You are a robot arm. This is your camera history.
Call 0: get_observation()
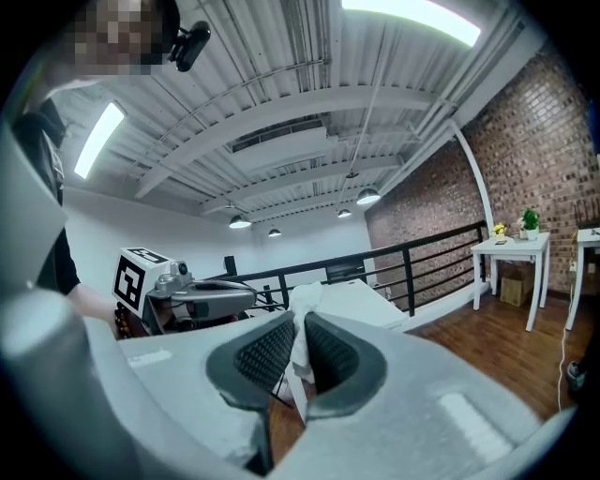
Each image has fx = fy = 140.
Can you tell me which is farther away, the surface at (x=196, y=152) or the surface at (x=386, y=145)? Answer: surface at (x=386, y=145)
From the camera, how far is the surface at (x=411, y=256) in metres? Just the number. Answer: 3.38
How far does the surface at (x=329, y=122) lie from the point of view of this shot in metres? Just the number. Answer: 1.84
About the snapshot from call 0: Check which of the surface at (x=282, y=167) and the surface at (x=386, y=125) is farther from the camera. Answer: surface at (x=282, y=167)
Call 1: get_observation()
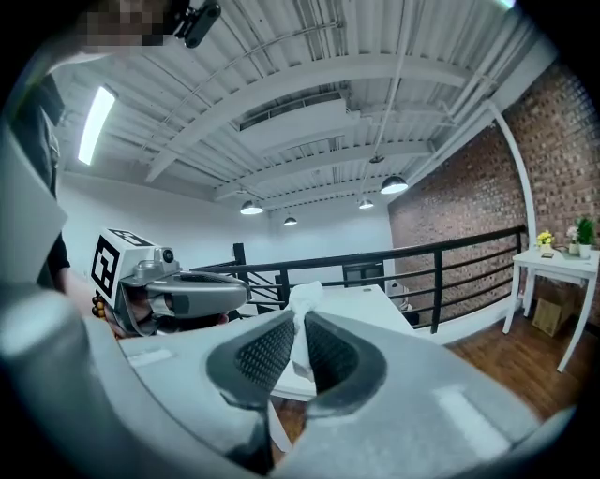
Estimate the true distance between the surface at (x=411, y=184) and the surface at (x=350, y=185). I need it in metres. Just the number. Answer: 1.96
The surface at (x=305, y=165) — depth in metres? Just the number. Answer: 2.87
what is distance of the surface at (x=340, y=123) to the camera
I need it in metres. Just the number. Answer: 1.57
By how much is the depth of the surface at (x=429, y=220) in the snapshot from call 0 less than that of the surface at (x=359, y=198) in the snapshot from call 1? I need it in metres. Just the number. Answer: 3.34
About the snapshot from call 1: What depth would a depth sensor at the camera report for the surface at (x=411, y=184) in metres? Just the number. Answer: 3.41
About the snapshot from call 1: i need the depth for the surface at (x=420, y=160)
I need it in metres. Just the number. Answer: 2.76
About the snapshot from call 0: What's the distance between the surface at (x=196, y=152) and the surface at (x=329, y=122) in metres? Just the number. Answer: 2.04
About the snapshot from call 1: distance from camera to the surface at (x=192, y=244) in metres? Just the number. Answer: 3.03
